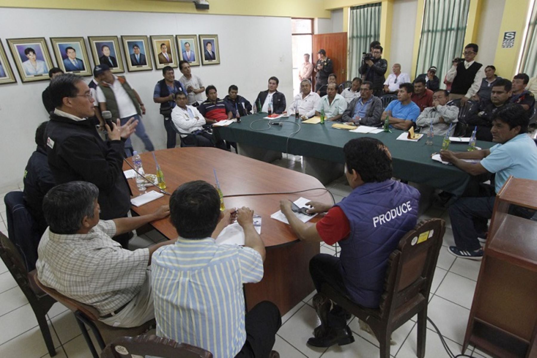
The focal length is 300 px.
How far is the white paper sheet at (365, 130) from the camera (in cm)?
351.4
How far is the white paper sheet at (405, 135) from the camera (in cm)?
313.9
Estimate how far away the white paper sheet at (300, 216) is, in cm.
173.0
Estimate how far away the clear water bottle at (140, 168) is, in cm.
251.9
